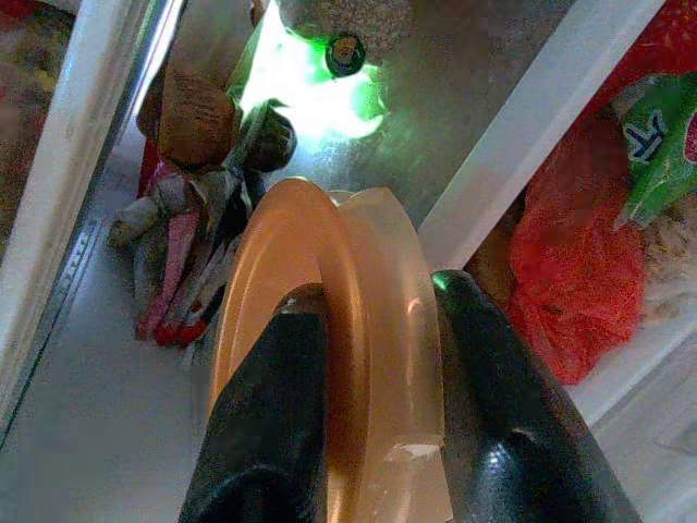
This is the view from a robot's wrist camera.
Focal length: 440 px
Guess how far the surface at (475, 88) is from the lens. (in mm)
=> approximately 208 mm
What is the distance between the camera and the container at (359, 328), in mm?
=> approximately 79 mm
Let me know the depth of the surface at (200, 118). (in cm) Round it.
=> approximately 38 cm
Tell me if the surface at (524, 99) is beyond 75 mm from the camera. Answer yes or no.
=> yes
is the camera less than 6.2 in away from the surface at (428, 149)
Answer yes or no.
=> no
